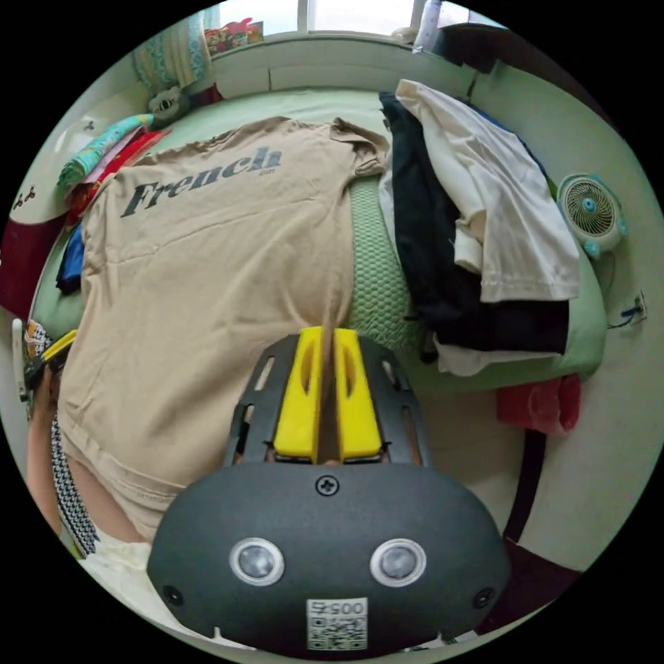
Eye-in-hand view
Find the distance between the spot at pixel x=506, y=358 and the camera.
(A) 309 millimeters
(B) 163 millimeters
(B) 163 millimeters
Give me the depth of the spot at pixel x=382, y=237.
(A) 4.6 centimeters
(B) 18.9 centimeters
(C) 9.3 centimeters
(B) 18.9 centimeters
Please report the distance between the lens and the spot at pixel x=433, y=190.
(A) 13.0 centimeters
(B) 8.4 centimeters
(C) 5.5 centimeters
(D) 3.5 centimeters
(A) 13.0 centimeters
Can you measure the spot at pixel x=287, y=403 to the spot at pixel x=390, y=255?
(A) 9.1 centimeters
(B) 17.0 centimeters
(B) 17.0 centimeters
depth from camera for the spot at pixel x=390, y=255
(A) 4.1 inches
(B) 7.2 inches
(B) 7.2 inches
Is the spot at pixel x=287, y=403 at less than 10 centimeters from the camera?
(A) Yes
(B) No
(A) Yes
